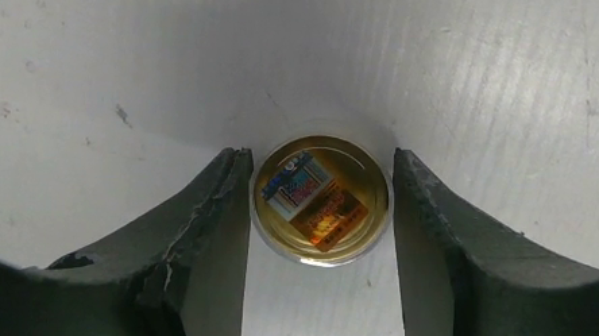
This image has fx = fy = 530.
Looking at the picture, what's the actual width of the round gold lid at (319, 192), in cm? About 3 centimeters.
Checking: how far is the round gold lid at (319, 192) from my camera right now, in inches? About 5 inches.
